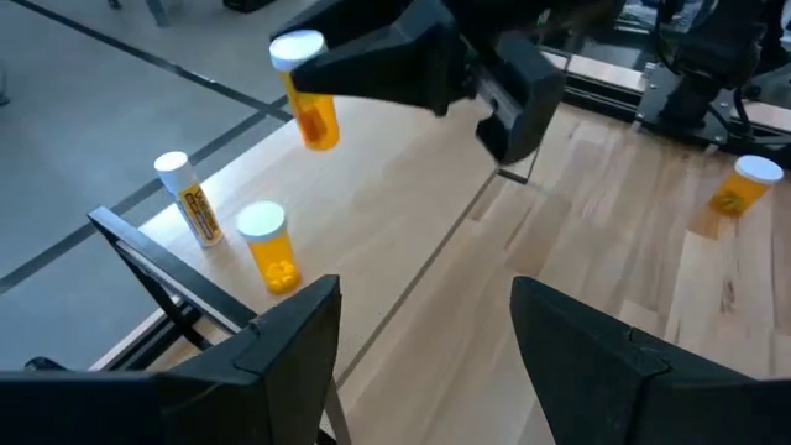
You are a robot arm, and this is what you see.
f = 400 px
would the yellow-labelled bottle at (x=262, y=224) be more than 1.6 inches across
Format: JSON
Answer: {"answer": false}
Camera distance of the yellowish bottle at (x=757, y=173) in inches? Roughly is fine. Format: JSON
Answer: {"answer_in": 18}
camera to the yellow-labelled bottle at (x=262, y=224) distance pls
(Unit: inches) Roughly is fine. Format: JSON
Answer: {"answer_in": 9}
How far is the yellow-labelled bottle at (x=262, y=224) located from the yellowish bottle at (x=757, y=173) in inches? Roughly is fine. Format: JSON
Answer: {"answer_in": 22}
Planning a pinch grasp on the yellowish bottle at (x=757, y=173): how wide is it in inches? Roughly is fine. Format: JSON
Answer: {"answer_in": 2}
